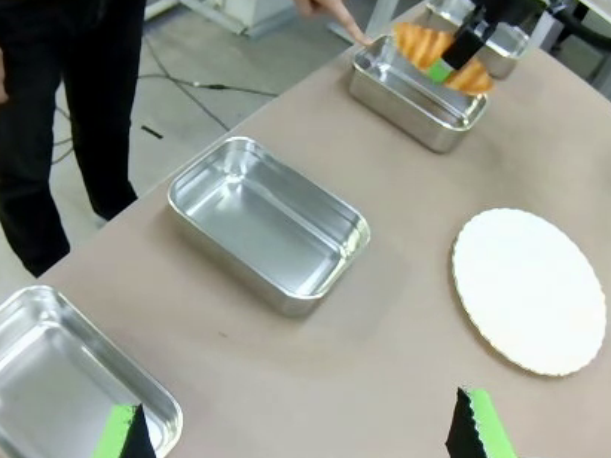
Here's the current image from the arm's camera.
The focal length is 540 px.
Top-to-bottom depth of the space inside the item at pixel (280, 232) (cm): 4.9
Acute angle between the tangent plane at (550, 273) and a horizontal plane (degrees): 1
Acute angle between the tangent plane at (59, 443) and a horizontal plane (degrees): 1
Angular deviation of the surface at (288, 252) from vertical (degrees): 89
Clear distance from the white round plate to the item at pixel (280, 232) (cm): 11.6
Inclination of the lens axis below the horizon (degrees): 52
